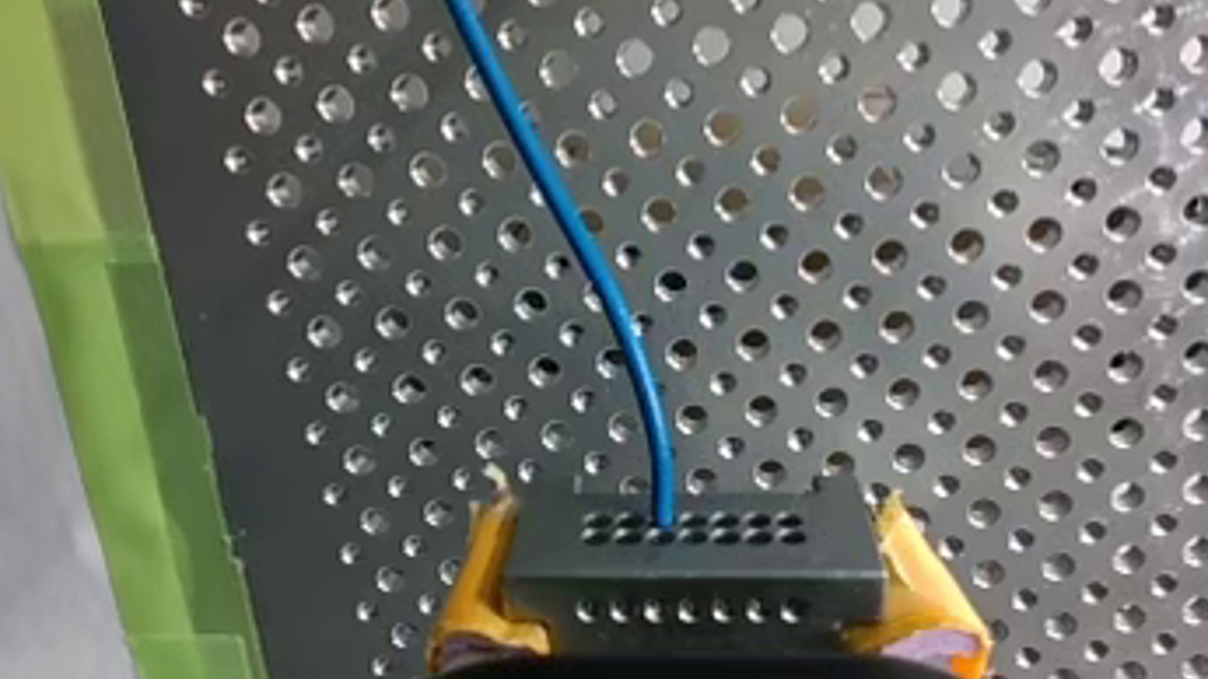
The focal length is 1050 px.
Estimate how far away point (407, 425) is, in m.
0.310
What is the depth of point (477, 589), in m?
0.123
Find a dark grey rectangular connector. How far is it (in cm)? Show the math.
Pixel: (747, 582)
Opposite edges: (508, 572), (880, 564)
Apparent size = sqrt((880 - 508)**2 + (572 - 564)**2) = 372 px
True size ~ 4.2 cm
Depth = focal length * true size / apparent size = 1050 * 4.2 / 372 = 11.9 cm
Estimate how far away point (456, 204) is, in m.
0.287
